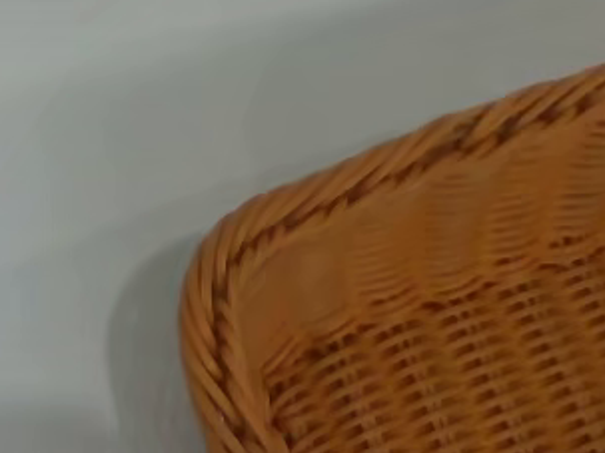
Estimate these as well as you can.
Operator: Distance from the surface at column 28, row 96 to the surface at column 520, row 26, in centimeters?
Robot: 17.4 cm
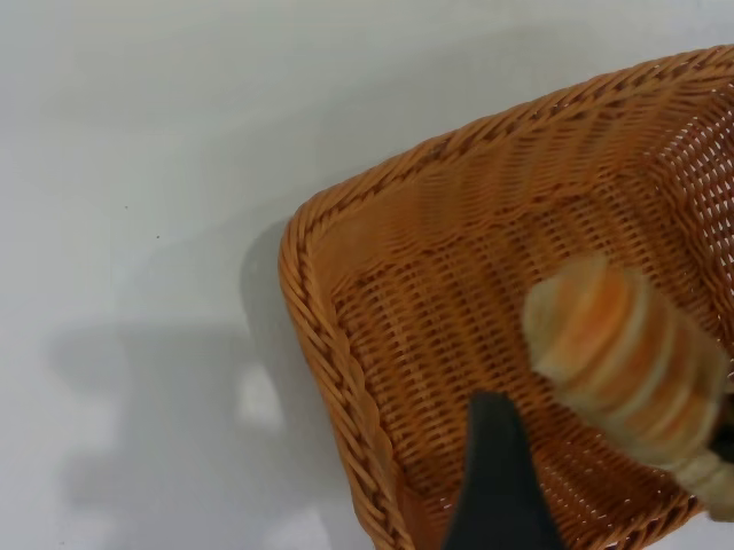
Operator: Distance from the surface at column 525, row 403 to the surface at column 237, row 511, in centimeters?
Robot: 16.6 cm
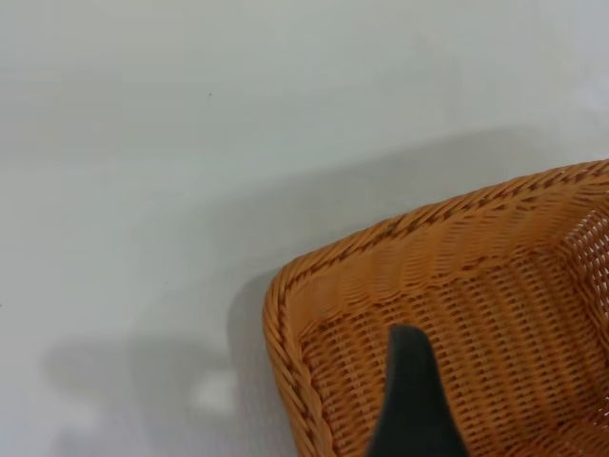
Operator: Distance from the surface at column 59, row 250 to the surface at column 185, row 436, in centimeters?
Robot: 14.2 cm
